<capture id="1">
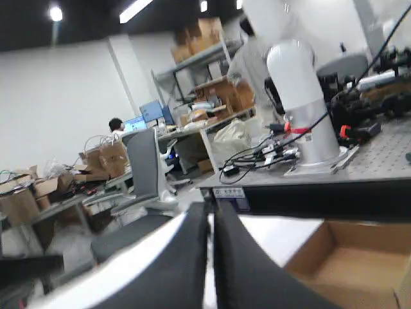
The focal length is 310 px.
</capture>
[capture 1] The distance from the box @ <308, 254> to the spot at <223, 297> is 40 centimeters.
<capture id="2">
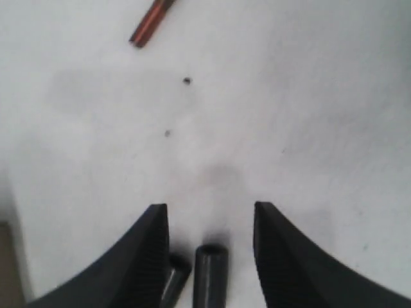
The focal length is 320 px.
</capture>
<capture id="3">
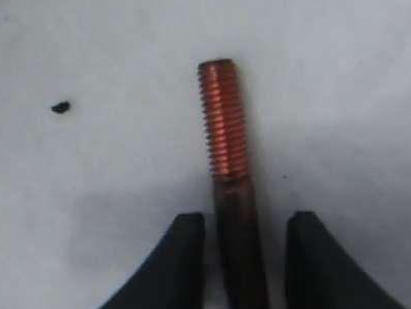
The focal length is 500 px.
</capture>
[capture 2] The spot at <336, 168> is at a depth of 17 centimeters.
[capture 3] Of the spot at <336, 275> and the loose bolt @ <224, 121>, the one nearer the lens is the spot at <336, 275>.
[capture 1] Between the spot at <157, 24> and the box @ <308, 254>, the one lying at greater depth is the spot at <157, 24>.
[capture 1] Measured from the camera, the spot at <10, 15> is 318 centimeters away.
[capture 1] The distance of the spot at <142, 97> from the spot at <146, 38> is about 76 centimeters.
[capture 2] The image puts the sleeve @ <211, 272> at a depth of 17 centimeters.
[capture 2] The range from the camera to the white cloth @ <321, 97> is 17 centimeters.
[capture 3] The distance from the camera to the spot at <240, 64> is 12 centimeters.
